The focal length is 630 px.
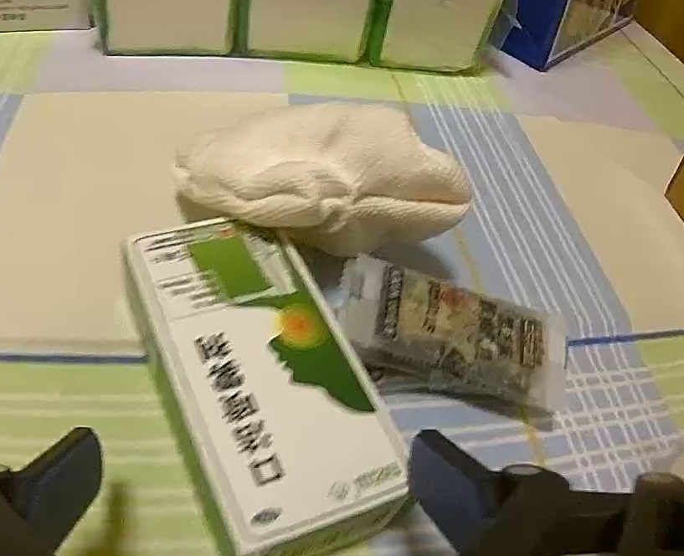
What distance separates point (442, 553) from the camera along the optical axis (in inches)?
7.08

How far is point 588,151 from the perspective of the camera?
1.204 feet

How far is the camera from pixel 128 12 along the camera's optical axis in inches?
12.46

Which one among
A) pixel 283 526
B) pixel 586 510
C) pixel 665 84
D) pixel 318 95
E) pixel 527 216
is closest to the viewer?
pixel 586 510

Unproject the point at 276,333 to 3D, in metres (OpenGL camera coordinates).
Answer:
(-0.019, -0.017, -0.186)

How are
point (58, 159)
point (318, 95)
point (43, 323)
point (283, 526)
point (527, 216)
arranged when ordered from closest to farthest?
point (283, 526) < point (43, 323) < point (58, 159) < point (527, 216) < point (318, 95)

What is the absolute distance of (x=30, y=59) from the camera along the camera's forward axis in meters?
0.318

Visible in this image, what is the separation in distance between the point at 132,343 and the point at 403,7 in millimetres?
260

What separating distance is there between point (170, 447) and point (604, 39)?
0.537 metres

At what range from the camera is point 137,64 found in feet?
1.084

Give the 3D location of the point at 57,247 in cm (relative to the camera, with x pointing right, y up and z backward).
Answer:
(-11.2, 1.3, -22.9)

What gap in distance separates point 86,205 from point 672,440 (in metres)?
0.265

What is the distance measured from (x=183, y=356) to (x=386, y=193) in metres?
0.089

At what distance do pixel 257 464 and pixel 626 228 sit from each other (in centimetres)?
25.5

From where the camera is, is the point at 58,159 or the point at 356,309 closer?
the point at 356,309

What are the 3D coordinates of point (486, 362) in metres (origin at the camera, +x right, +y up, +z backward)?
(0.050, -0.029, -0.209)

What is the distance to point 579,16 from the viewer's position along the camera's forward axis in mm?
434

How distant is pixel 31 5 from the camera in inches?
12.82

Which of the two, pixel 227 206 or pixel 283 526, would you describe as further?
pixel 227 206

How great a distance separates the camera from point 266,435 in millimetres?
163

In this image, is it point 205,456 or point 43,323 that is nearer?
point 205,456

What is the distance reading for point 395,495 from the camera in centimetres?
15.9

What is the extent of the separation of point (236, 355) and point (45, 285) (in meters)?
0.090
